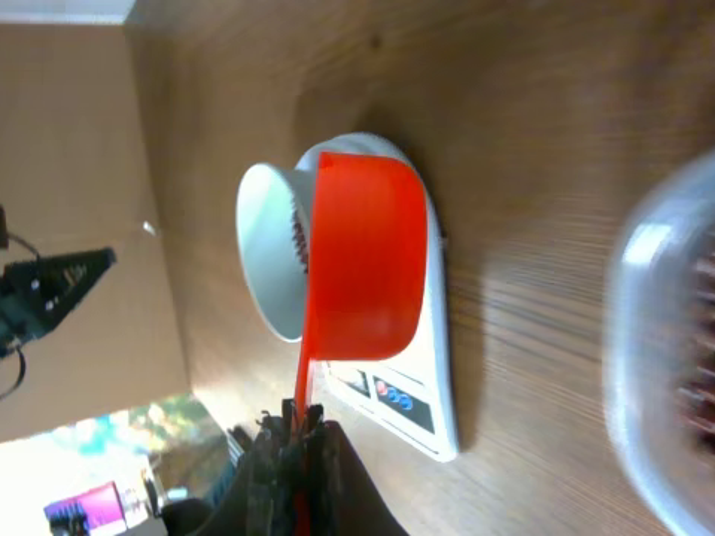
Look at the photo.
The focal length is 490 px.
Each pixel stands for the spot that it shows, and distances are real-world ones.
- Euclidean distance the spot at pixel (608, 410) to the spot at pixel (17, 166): 41.0 inches
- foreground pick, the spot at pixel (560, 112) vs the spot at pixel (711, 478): the spot at pixel (711, 478)
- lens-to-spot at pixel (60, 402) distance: 37.8 inches
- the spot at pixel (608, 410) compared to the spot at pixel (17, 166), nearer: the spot at pixel (608, 410)
